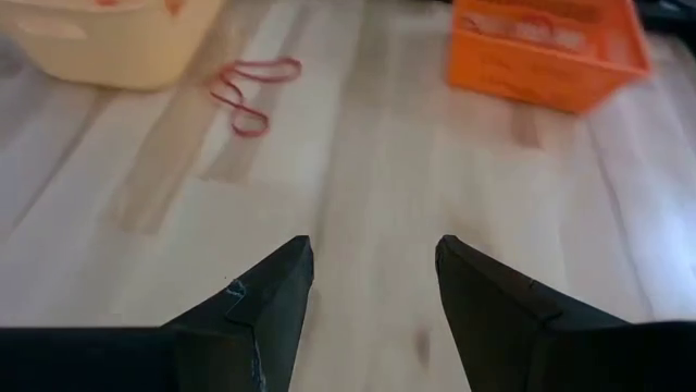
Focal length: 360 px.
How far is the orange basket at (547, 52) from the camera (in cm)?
26.5
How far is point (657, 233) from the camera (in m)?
0.246
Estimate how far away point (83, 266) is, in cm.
20.9
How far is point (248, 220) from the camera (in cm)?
23.2
